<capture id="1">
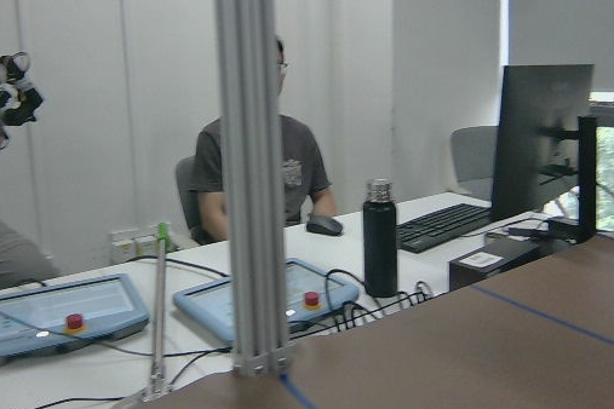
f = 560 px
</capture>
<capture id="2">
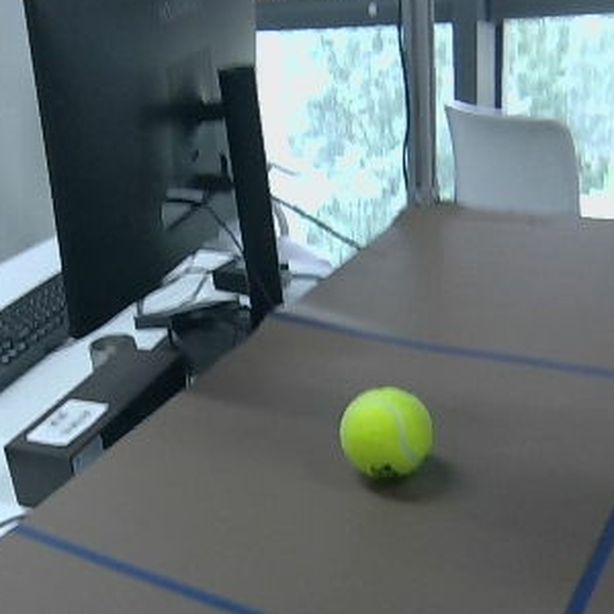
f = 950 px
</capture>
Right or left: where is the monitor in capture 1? right
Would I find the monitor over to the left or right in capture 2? left
